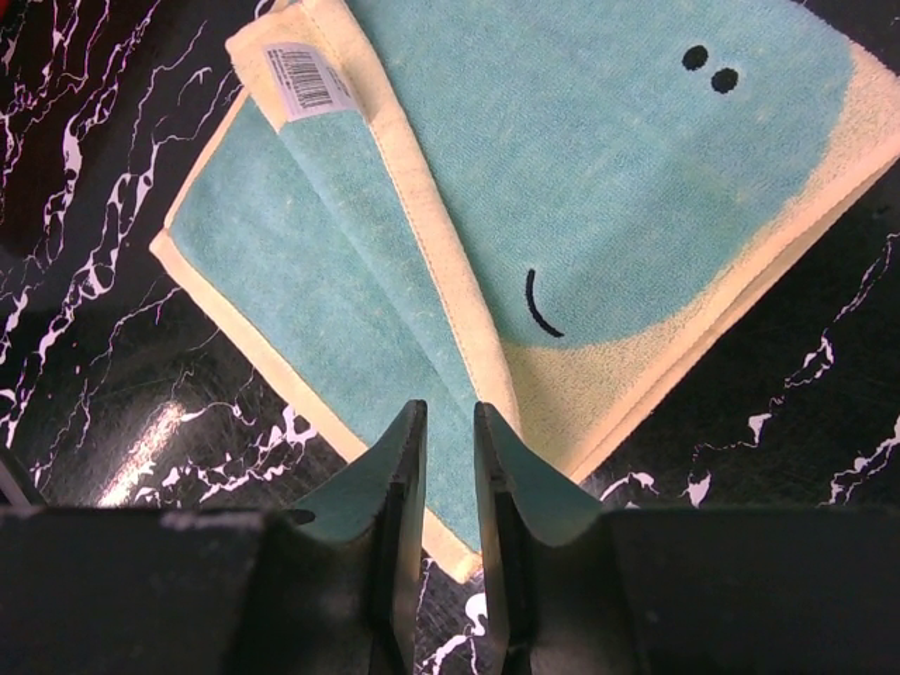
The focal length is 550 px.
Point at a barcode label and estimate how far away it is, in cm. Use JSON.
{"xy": [311, 85], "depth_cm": 23.4}
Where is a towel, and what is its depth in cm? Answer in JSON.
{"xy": [454, 204], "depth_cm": 23.4}
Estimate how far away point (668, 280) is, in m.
0.20
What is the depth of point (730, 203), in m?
0.19
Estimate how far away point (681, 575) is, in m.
0.03
